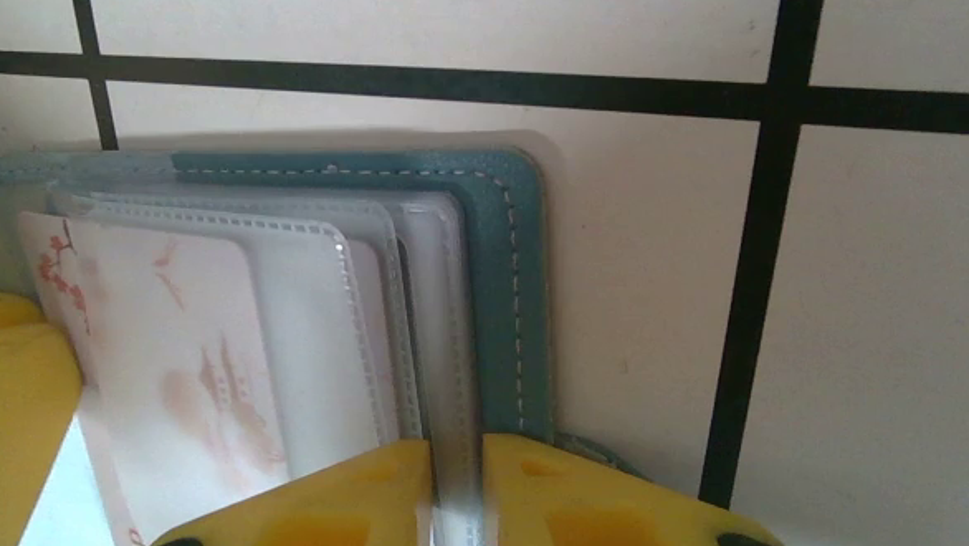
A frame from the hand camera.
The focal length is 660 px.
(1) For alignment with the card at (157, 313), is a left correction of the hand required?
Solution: Yep.
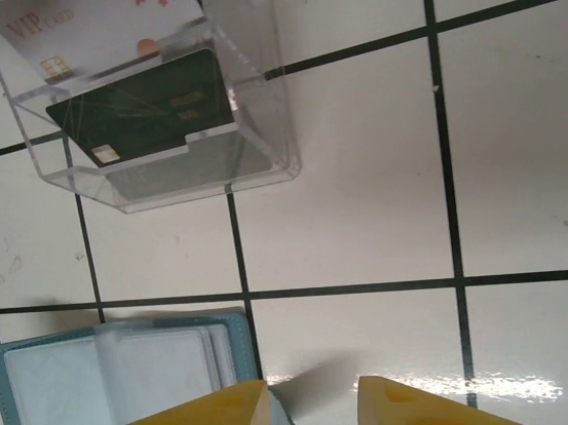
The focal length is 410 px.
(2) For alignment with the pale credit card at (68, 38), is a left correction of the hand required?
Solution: Yep.
